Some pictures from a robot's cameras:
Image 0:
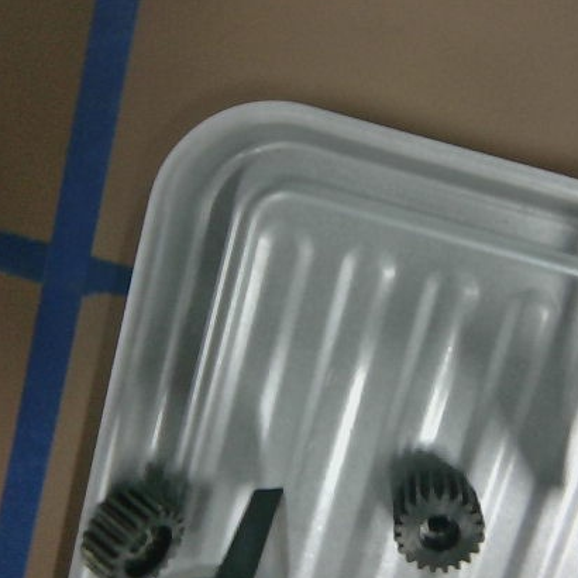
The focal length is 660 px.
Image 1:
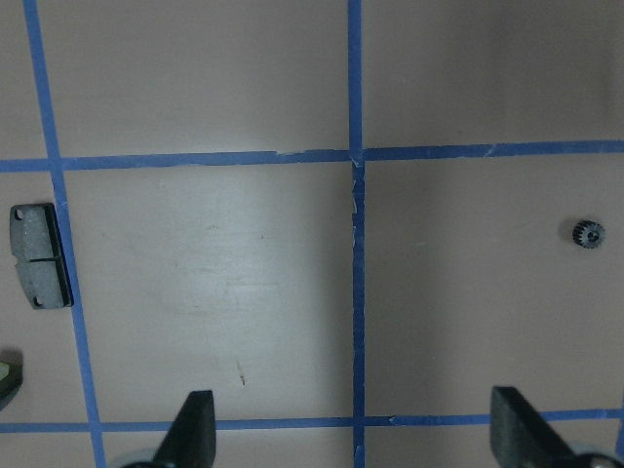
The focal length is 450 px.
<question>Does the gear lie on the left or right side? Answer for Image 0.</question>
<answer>right</answer>
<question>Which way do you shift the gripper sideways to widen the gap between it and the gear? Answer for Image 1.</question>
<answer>left</answer>
